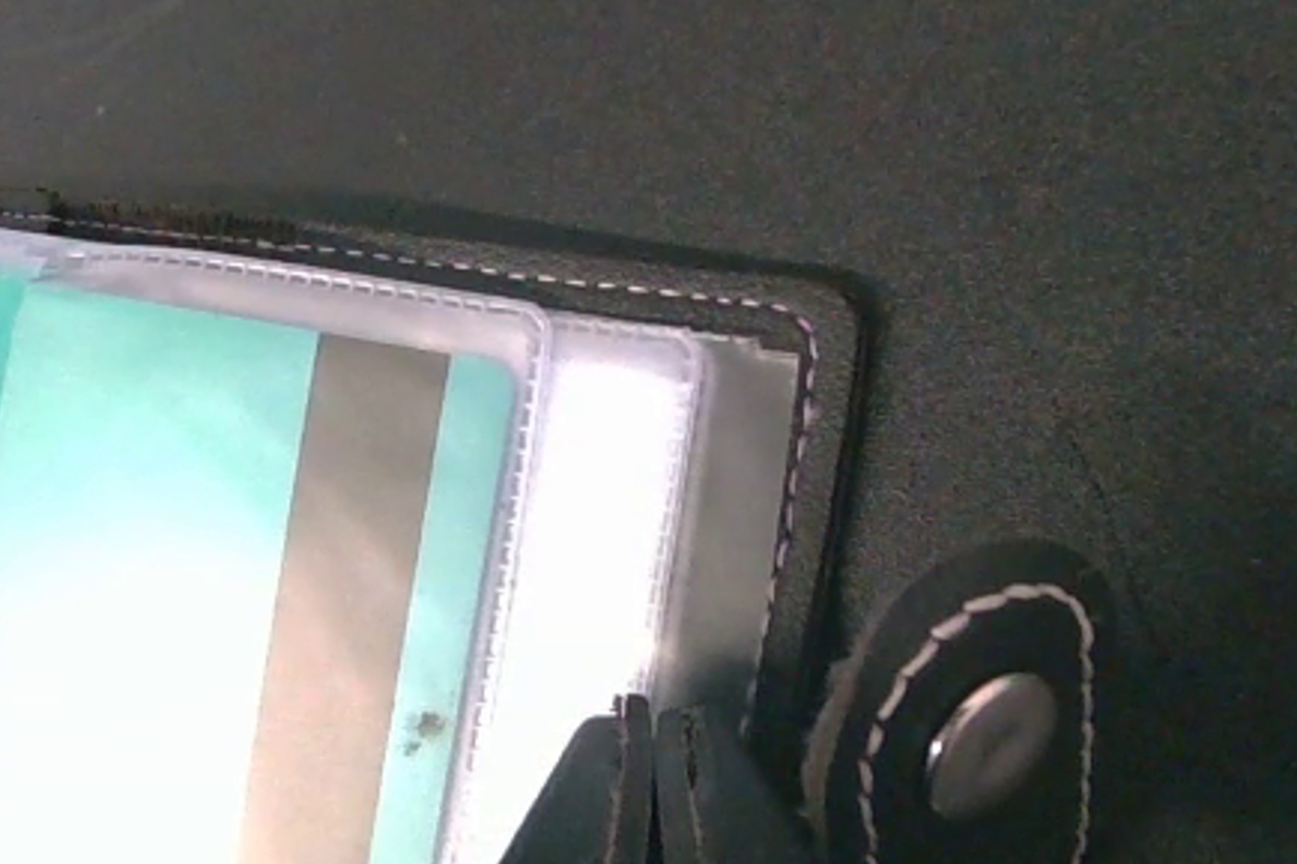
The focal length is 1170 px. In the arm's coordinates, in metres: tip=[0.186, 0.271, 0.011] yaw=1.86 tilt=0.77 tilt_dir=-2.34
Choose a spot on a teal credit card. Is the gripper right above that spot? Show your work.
Teal credit card: at (198, 563)
Going straight down, the gripper lands at: (655, 778)
Error right in the picture: about -0.038 m
Error up in the picture: about 0.017 m
Picture right, in the arm's axes = (cos(yaw), sin(yaw)) = (cos(1.86), sin(1.86)) = (-0.285, 0.958)
Picture up, in the arm's axes = (-sin(yaw), cos(yaw)) = (-0.958, -0.285)
Move = error right * picture right + error up * picture up = -0.038 * (-0.285, 0.958) + 0.017 * (-0.958, -0.285) = (-0.005, -0.041) m
Goal = tip + move = (0.186, 0.271) + (-0.005, -0.041) = (0.181, 0.230) m
Distance to move = sqrt((-0.005)^2 + (-0.041)^2) = 0.041 m
Lined up (within 0.02 m)? 0.041 >= 0.02, so no
